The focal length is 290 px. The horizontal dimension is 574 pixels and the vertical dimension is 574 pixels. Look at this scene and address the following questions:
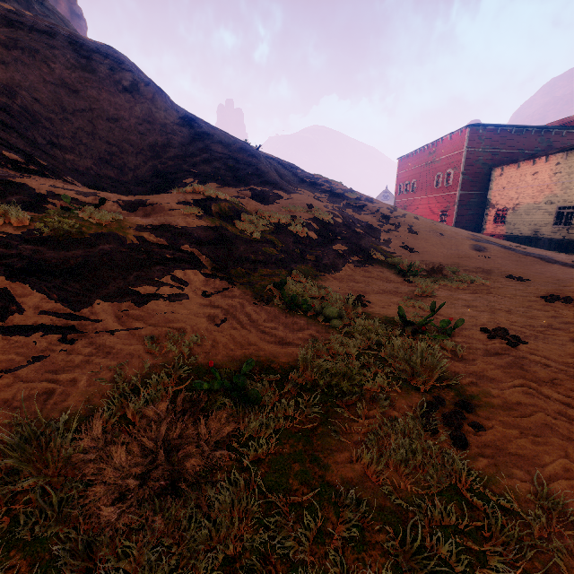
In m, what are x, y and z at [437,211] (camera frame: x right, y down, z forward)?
(17.21, -8.68, 32.88)

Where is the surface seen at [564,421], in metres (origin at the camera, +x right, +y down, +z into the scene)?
(2.76, 1.34, 2.85)

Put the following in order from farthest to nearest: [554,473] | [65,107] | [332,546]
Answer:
[65,107], [554,473], [332,546]

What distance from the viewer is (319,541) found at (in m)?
1.72

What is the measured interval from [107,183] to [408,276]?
1154 cm

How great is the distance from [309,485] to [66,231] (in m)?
5.05

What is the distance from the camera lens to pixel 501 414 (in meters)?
2.91

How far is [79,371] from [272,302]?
3.33 meters

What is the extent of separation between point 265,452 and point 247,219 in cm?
745

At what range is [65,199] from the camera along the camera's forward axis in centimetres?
599

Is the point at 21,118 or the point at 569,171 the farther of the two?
the point at 569,171

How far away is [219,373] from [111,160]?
12.1m

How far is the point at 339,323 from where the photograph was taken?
16.9 feet

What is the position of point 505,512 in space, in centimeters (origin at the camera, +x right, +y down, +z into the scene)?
(147, 152, 194)

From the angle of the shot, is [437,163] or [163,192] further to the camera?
[437,163]

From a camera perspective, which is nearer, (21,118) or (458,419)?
(458,419)

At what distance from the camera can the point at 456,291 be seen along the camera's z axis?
8172 mm

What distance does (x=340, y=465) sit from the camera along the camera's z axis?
89.4 inches

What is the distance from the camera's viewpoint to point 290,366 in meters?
3.70

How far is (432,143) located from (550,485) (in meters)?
39.8

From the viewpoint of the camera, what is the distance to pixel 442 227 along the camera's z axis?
17.3 m

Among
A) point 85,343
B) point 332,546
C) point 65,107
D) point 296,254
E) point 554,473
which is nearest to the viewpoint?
point 332,546

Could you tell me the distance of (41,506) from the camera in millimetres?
1817
